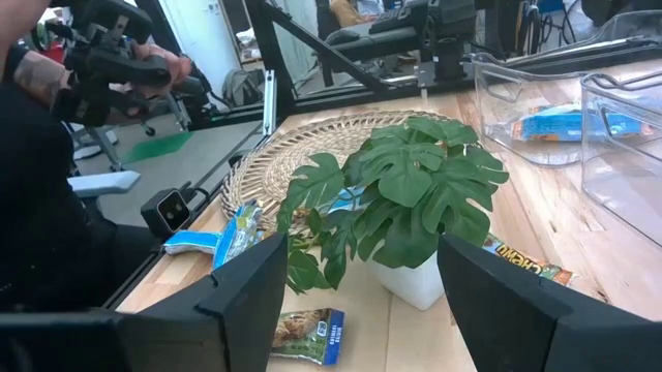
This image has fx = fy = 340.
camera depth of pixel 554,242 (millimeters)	288
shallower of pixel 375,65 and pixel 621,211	pixel 621,211
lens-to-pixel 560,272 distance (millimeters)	252
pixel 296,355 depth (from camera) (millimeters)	242
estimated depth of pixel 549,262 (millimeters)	270
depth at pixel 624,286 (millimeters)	239
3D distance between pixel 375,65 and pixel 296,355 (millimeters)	1117
